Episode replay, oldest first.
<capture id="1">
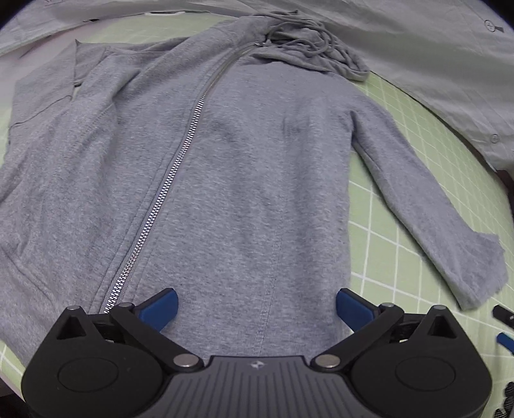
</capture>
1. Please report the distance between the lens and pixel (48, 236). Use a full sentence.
Pixel (48, 236) has a depth from the camera of 12.7 centimeters.
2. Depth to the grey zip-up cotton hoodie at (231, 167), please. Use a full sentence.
The image puts the grey zip-up cotton hoodie at (231, 167) at a depth of 19.1 centimeters.
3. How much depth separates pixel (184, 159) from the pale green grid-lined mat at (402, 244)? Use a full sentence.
The pale green grid-lined mat at (402, 244) is more remote from the camera than pixel (184, 159) by 3.0 centimeters.
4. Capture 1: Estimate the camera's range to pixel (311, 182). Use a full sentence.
The scene depth at pixel (311, 182) is 19.9 centimeters.
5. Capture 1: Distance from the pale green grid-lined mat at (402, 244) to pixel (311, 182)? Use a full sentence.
In the real scene, pixel (311, 182) and the pale green grid-lined mat at (402, 244) are separated by 12.0 centimeters, point to point.
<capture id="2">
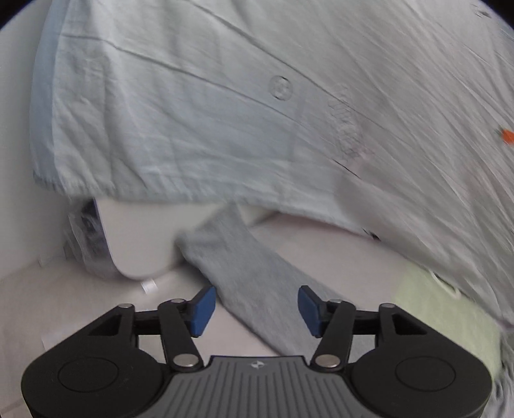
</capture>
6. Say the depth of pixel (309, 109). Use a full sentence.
The z-distance from the camera to pixel (309, 109) is 27.7 centimeters.
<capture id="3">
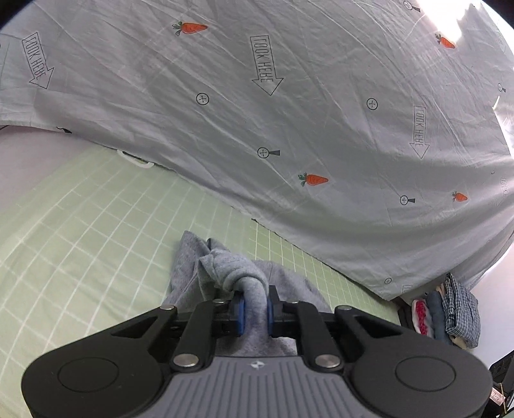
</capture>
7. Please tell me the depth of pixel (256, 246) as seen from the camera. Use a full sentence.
The range from the camera to pixel (256, 246) is 53.7 centimeters.
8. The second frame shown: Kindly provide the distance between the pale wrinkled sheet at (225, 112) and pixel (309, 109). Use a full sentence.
From the pale wrinkled sheet at (225, 112) to pixel (309, 109) it is 14.7 centimeters.
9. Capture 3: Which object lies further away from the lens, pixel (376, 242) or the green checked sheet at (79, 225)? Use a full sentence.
From the camera's viewpoint, the farther of pixel (376, 242) and the green checked sheet at (79, 225) is pixel (376, 242).
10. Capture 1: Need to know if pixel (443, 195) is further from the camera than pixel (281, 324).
Yes
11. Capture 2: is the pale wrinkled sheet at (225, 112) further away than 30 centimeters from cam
No
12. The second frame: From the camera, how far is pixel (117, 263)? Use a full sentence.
Looking through the camera, pixel (117, 263) is about 16.6 centimeters away.
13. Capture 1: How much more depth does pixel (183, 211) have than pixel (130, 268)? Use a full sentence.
Pixel (183, 211) is farther from the camera than pixel (130, 268) by 2.7 centimeters.
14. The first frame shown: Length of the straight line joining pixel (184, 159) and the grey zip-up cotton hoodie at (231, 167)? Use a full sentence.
Between pixel (184, 159) and the grey zip-up cotton hoodie at (231, 167), the distance is 4.1 centimeters.
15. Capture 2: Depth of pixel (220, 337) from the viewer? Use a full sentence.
The scene depth at pixel (220, 337) is 21.1 centimeters.
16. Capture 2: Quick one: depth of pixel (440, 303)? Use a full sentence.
Pixel (440, 303) appears at a camera distance of 32.0 centimeters.
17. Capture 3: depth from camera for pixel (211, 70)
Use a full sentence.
Looking through the camera, pixel (211, 70) is about 41.3 centimeters away.
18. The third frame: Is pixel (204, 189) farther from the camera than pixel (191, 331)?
Yes
